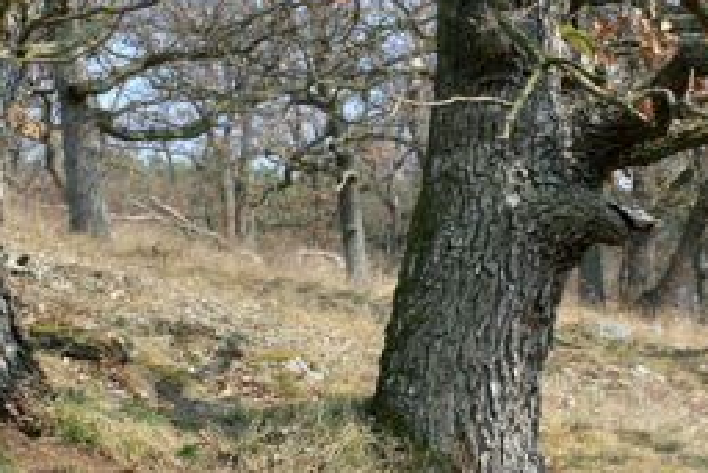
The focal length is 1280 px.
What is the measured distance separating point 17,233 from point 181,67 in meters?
3.95

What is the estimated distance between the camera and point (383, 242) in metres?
35.9

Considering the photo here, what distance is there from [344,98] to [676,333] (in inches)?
198

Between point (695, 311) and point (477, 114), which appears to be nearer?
point (477, 114)

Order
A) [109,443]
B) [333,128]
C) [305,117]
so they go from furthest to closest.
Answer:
1. [305,117]
2. [333,128]
3. [109,443]

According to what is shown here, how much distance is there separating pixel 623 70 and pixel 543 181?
7.42ft

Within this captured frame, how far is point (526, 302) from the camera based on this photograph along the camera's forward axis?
6459mm

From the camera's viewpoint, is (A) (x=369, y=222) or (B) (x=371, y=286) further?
(A) (x=369, y=222)

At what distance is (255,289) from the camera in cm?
1278

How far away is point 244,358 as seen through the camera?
8699mm

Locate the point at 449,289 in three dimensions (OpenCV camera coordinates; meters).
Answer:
(0.48, 0.26, 6.47)

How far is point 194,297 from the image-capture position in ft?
35.7

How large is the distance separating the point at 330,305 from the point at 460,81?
245 inches

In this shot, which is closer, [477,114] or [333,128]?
[477,114]

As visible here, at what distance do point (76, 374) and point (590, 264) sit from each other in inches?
643

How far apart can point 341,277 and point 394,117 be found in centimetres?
491

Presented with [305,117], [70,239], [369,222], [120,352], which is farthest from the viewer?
[369,222]

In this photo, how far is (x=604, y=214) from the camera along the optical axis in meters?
6.32

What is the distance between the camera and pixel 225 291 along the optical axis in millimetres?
11978

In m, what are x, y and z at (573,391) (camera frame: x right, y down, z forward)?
(1.78, 1.25, 10.33)

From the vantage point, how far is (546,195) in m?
6.38

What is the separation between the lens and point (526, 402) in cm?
655

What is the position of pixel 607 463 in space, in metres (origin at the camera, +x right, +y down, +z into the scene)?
(1.53, 1.37, 7.72)
